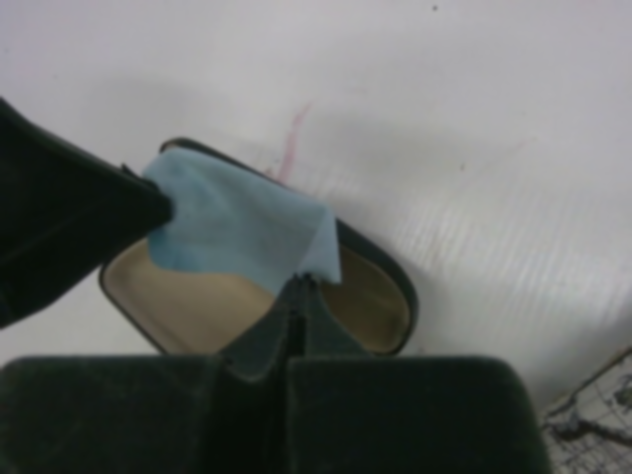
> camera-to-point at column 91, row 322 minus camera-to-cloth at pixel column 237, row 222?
0.086m.
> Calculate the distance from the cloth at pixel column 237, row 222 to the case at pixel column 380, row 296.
0.078m.
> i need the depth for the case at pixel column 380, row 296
0.153m.
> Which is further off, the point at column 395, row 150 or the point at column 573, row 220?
The point at column 395, row 150.
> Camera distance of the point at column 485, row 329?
0.170m.
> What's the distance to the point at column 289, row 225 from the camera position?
0.169m.
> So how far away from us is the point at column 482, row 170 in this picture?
0.179m.
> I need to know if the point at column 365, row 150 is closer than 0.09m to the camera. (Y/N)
N.
